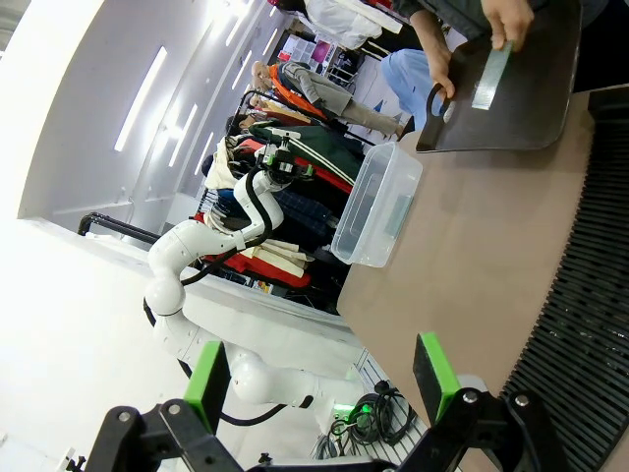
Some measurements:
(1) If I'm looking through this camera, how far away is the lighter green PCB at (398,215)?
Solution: 805 millimeters
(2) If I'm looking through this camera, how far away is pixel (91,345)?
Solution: 987 millimeters
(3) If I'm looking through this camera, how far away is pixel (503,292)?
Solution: 450 millimeters
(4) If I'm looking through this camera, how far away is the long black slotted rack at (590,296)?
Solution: 301 millimeters
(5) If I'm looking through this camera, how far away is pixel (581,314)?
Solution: 307 millimeters
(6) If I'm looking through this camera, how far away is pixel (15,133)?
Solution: 1295 millimeters
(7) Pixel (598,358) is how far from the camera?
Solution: 264 millimeters
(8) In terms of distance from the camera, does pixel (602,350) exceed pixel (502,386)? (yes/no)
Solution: No
